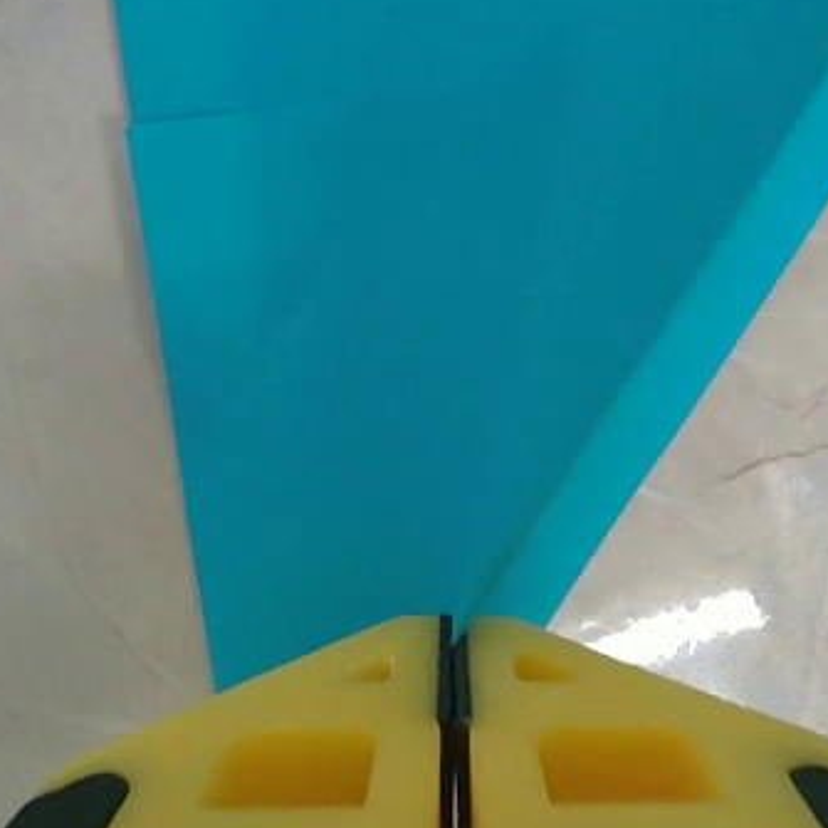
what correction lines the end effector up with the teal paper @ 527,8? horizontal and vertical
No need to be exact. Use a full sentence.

Along its own axes, the gripper should go toward the teal paper @ 527,8 by 1 cm right and 5 cm up.

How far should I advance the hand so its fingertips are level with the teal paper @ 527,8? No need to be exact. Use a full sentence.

Along the tool axis, the teal paper @ 527,8 sits beyond the tool tip by 4 cm.

